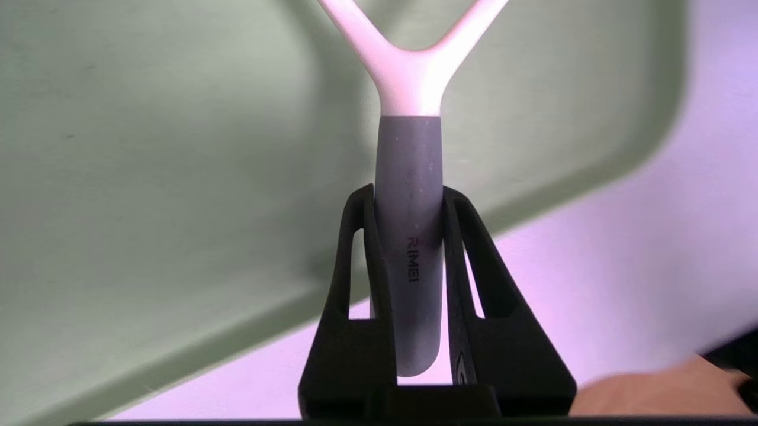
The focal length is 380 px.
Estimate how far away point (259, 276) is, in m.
0.159
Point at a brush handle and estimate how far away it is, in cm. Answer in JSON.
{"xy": [409, 149], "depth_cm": 11.1}
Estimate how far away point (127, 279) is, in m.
0.146
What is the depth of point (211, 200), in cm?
14.3
